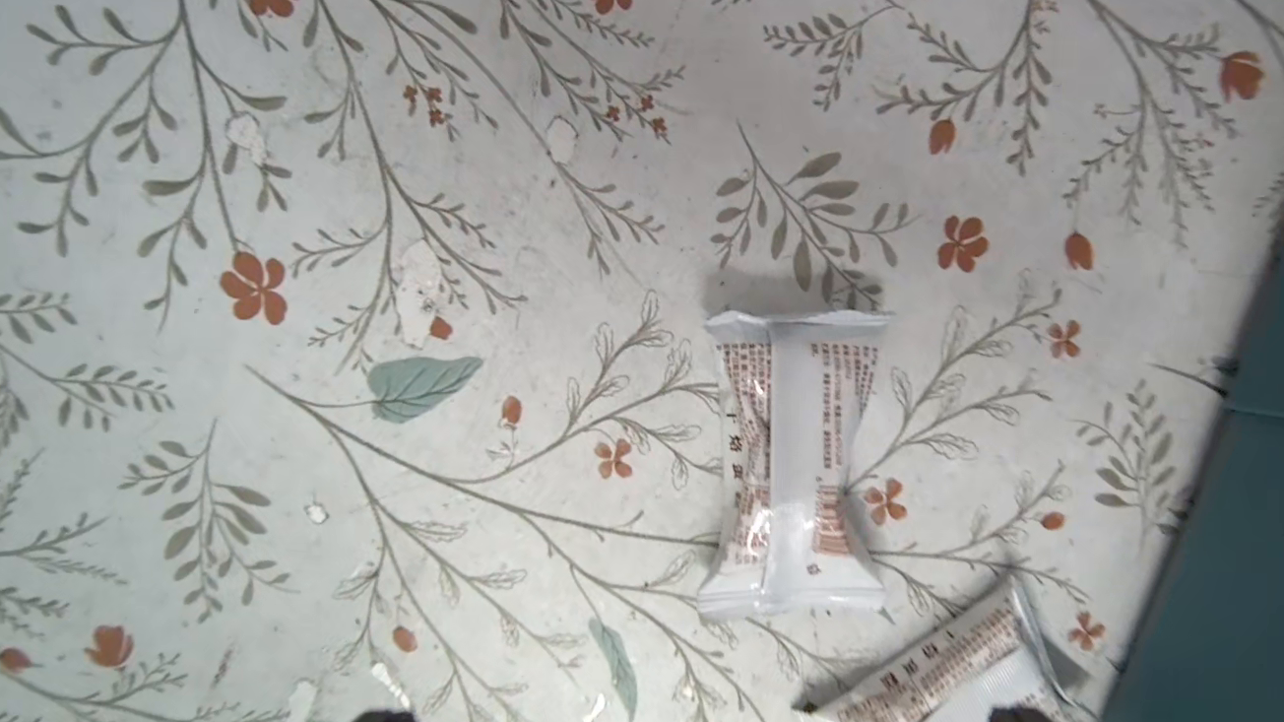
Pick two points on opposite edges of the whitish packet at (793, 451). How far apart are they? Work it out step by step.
Physical size ≈ 8.0 cm
Edges: (790, 609), (796, 317)
Size in the image = √((796 − 790)² + (609 − 317)²) = 292 px
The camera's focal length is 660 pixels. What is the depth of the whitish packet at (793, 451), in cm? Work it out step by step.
Depth = focal length × physical size / size in the image = 660 × 8.0 / 292 = 18.1 cm
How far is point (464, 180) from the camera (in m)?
0.19
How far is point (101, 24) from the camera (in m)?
0.17
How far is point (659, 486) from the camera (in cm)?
20.1
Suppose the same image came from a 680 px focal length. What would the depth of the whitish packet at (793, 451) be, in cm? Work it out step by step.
Depth = focal length × physical size / size in the image = 680 × 8.0 / 292 = 18.6 cm
